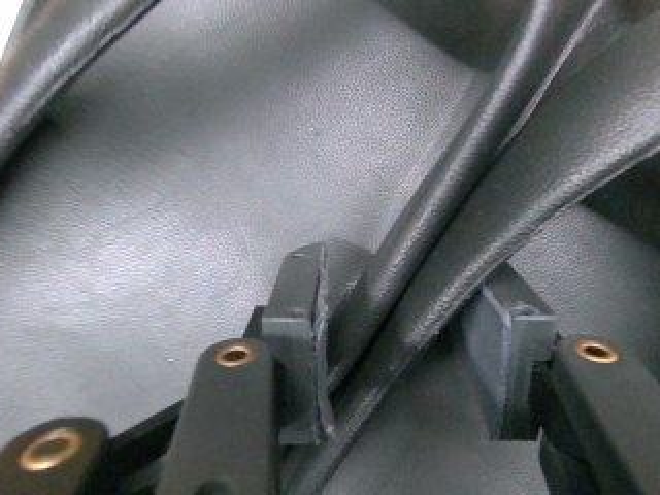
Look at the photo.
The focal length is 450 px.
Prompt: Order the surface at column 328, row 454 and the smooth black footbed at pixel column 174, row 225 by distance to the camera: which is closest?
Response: surface at column 328, row 454

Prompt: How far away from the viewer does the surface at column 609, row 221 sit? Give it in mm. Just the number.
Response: 126

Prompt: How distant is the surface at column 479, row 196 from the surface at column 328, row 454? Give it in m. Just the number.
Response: 0.064

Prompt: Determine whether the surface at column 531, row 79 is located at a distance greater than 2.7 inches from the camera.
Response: Yes

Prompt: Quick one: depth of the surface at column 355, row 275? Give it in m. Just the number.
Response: 0.126

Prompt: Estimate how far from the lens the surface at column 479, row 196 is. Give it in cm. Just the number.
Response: 8.6

